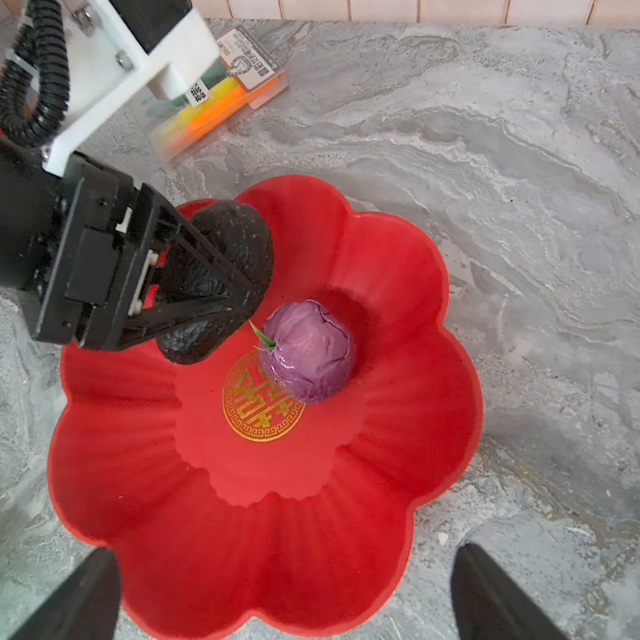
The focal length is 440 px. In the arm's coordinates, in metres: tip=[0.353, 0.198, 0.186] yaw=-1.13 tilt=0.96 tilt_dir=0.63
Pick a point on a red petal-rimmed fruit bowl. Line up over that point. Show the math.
Red petal-rimmed fruit bowl: pixel (260, 532)
Spot straight below the gripper: (364, 567)
Error right in the picture ~ -0.061 m
Error up in the picture ~ 0.017 m
Picture right, in the arm's axes = (cos(yaw), sin(yaw)) = (cos(-1.13), sin(-1.13)) = (0.427, -0.904)
Picture up, in the arm's axes = (-sin(yaw), cos(yaw)) = (0.904, 0.427)
Move = error right * picture right + error up * picture up = -0.061 * (0.427, -0.904) + 0.017 * (0.904, 0.427) = (-0.011, 0.062) m
Goal = tip + move = (0.353, 0.198) + (-0.011, 0.062) = (0.342, 0.260) m
Length of the move = sqrt((-0.011)**2 + 0.062**2) = 0.063 m
Lined up already (within 0.02 m)? 0.063 >= 0.02, so no
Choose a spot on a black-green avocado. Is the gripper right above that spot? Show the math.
Black-green avocado: pixel (238, 235)
Spot straight below the gripper: (364, 567)
Error right in the picture ~ -0.049 m
Error up in the picture ~ 0.146 m
Picture right, in the arm's axes = (cos(yaw), sin(yaw)) = (cos(-1.13), sin(-1.13)) = (0.427, -0.904)
Picture up, in the arm's axes = (-sin(yaw), cos(yaw)) = (0.904, 0.427)
Move = error right * picture right + error up * picture up = -0.049 * (0.427, -0.904) + 0.146 * (0.904, 0.427) = (0.111, 0.107) m
Goal = tip + move = (0.353, 0.198) + (0.111, 0.107) = (0.464, 0.305) m
Length of the move = sqrt(0.111**2 + 0.107**2) = 0.154 m
Lined up (within 0.02 m)? 0.154 >= 0.02, so no
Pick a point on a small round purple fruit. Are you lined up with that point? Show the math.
Small round purple fruit: pixel (307, 350)
Spot straight below the gripper: (364, 567)
Error right in the picture ~ -0.022 m
Error up in the picture ~ 0.101 m
Picture right, in the arm's axes = (cos(yaw), sin(yaw)) = (cos(-1.13), sin(-1.13)) = (0.427, -0.904)
Picture up, in the arm's axes = (-sin(yaw), cos(yaw)) = (0.904, 0.427)
Move = error right * picture right + error up * picture up = -0.022 * (0.427, -0.904) + 0.101 * (0.904, 0.427) = (0.082, 0.063) m
Goal = tip + move = (0.353, 0.198) + (0.082, 0.063) = (0.435, 0.261) m
Length of the move = sqrt(0.082**2 + 0.063**2) = 0.103 m
Lined up (within 0.02 m)? 0.103 >= 0.02, so no
